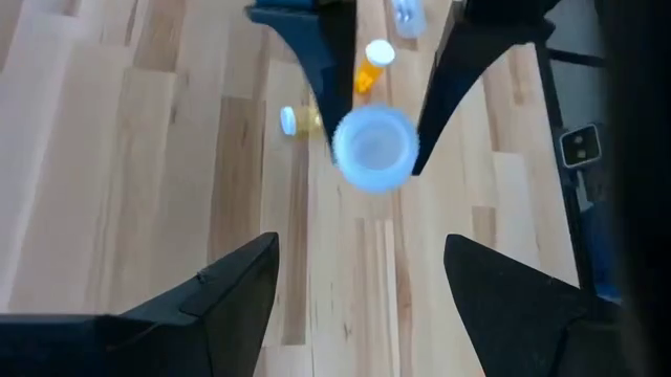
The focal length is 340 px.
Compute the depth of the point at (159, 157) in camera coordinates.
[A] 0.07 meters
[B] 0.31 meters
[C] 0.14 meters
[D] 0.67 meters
B
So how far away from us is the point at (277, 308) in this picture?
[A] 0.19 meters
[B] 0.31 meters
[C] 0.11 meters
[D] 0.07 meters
B
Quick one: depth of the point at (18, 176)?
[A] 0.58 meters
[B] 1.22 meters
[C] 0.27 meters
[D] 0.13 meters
C
